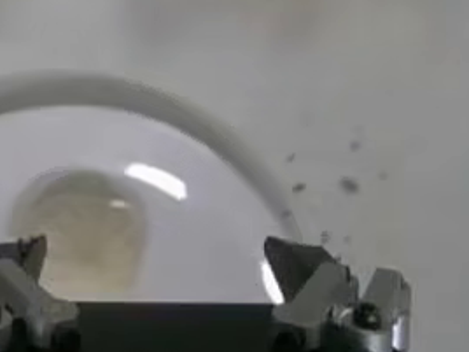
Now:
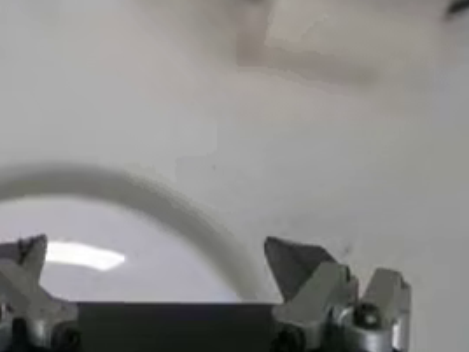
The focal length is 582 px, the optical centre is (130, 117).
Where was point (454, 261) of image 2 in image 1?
[456, 147]
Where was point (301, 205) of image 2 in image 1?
[310, 102]
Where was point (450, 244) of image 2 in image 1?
[452, 130]
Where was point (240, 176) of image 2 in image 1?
[247, 75]
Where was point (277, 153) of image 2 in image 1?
[282, 49]
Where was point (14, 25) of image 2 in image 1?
out of view
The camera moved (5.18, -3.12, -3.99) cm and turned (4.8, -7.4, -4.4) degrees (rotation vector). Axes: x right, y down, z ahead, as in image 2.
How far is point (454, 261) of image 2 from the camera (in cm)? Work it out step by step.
In image 1: (456, 147)
Lens distortion: small
Without the rotation = (456, 147) rotated by (-4.8, 7.4, 4.4) degrees = (561, 232)
Shift in x = 561 - 454 = 107 px
Pixels from centre = 561 - 130 = 431 px
Depth = (focal length × move right - pixels from centre × move ahead) / shift = (582 × 5.18 - 431 × (-3.99)) / 107 = (3014.76 - (-1719.69)) / 107 = 4734.45 / 107 = 44.2 cm
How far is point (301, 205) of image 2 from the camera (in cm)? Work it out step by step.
In image 1: (310, 102)
Lens distortion: small
Without the rotation = (310, 102) rotated by (-4.8, 7.4, 4.4) degrees = (396, 169)
Shift in x = 396 - 301 = 95 px
Pixels from centre = 396 - 130 = 266 px
Depth = (focal length × move right - pixels from centre × move ahead) / shift = (582 × 5.18 - 266 × (-3.99)) / 95 = (3014.76 - (-1061.34)) / 95 = 4076.1 / 95 = 42.9 cm
